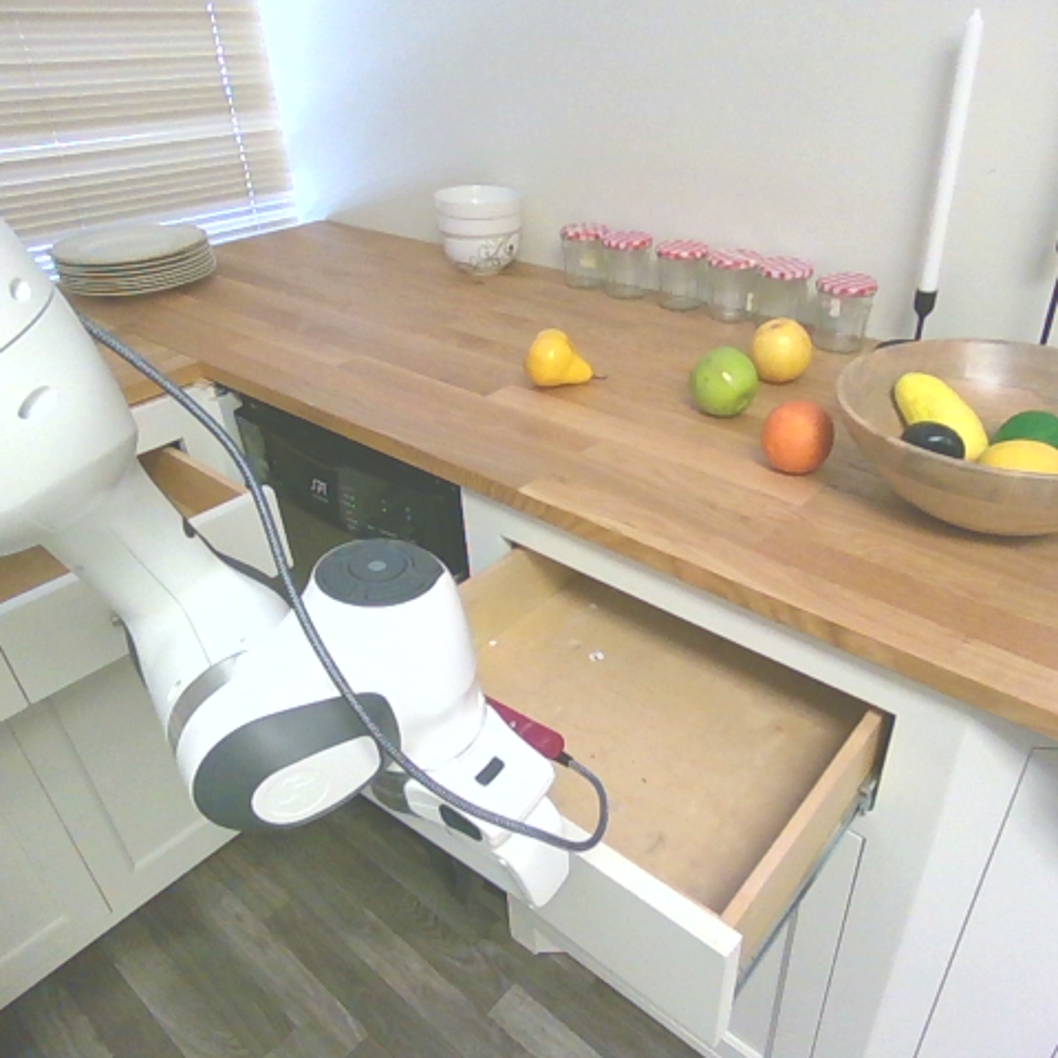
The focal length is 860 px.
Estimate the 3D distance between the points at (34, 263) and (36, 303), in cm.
1.8
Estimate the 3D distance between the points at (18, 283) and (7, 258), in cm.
0.8
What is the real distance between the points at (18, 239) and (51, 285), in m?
0.017
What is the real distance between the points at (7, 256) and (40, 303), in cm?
1.7
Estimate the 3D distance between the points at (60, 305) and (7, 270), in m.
0.024
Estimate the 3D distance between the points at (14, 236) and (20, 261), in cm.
1.1
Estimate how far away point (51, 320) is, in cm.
29.9
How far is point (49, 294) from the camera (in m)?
0.302
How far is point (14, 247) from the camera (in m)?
0.291
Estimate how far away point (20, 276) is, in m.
0.289
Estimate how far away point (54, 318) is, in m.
0.300
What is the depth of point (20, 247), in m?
0.296
